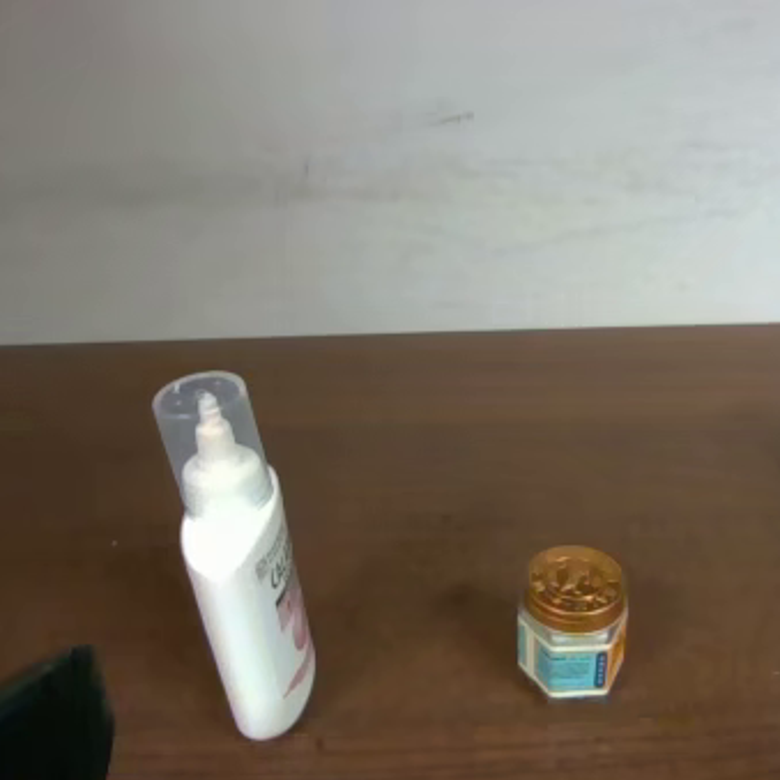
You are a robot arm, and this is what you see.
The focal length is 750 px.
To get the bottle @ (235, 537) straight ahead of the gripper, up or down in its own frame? down
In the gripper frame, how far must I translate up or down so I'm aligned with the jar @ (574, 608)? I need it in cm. down by 11.5 cm
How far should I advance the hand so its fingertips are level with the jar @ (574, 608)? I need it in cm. 14.8 cm
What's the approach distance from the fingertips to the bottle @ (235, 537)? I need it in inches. 5.0 in
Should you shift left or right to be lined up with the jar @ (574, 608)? right
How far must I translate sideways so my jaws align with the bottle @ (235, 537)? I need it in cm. left by 7.7 cm
